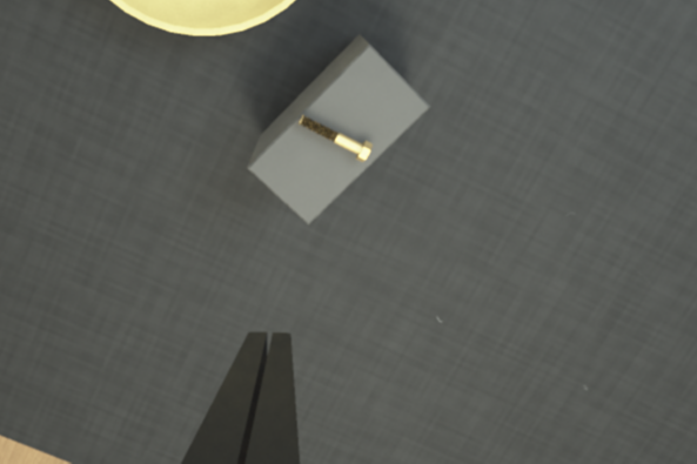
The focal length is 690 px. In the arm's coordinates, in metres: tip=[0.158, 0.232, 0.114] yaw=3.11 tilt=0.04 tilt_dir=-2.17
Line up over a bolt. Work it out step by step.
Bolt: at (339, 139)
Where the gripper would land: (298, 140)
Gap right in the image ≈ 0.018 m
Gap up in the image ≈ 0.003 m
Image right, in the arm's axes = (cos(yaw), sin(yaw)) = (cos(3.11), sin(3.11)) = (-1.000, 0.032)
Image up, in the arm's axes = (-sin(yaw), cos(yaw)) = (-0.032, -1.000)
Move = gap right × image right + gap up × image up = 0.018 × (-1.000, 0.032) + 0.003 × (-0.032, -1.000) = (-0.018, -0.002) m
New position = tip + move = (0.158, 0.232) + (-0.018, -0.002) = (0.140, 0.230) m
Distance to move = √((-0.018)² + (-0.002)²) = 0.018 m
Lined up already (within 0.02 m)? 0.018 < 0.02, so yes
